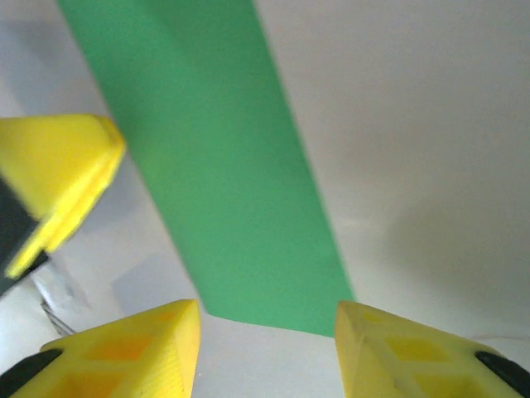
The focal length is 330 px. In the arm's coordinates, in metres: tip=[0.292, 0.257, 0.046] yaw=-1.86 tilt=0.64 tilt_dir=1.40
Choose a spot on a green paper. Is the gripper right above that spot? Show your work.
Green paper: pixel (185, 72)
Where the gripper would land: (322, 255)
Offset right in the picture ≈ -0.061 m
Offset up in the picture ≈ 0.056 m
Picture right, in the arm's axes = (cos(yaw), sin(yaw)) = (cos(-1.86), sin(-1.86)) = (-0.285, -0.958)
Picture up, in the arm's axes = (-sin(yaw), cos(yaw)) = (0.958, -0.285)
Move = offset right * picture right + offset up * picture up = -0.061 * (-0.285, -0.958) + 0.056 * (0.958, -0.285) = (0.071, 0.042) m
Target = tip + move = (0.292, 0.257) + (0.071, 0.042) = (0.363, 0.299) m
Length of the move = sqrt(0.071^2 + 0.042^2) = 0.082 m
Lined up (within 0.02 m)? 0.082 >= 0.02, so no
